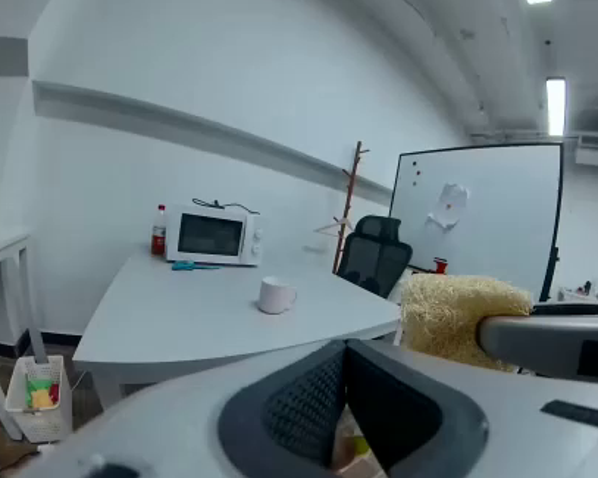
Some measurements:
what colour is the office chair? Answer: the office chair is black.
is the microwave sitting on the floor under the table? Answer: no, the microwave is on top of the table.
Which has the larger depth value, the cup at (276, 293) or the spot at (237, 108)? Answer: the spot at (237, 108)
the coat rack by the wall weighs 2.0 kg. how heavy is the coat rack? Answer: it weighs 2.0 kg.
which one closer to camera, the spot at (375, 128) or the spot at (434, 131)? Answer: the spot at (375, 128)
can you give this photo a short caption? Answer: a robot gripper's view of a bright room with furniture and a few everyday items.
